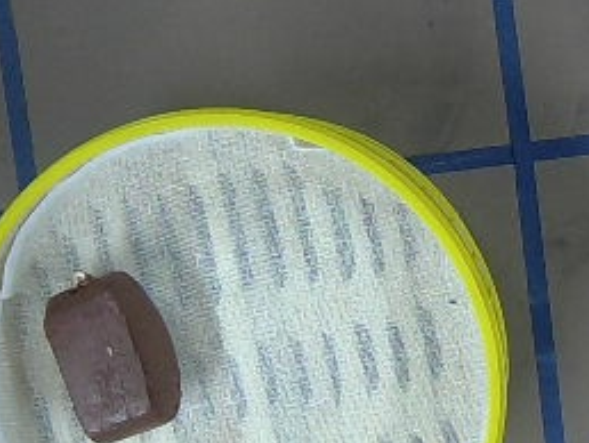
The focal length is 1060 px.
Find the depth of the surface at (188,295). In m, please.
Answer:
0.454 m
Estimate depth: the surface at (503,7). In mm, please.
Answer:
506 mm
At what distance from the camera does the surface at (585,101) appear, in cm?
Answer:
50.3 cm
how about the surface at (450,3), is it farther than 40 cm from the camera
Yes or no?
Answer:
yes
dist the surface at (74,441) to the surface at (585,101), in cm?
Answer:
28.1 cm
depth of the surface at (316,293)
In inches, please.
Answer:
17.5 in
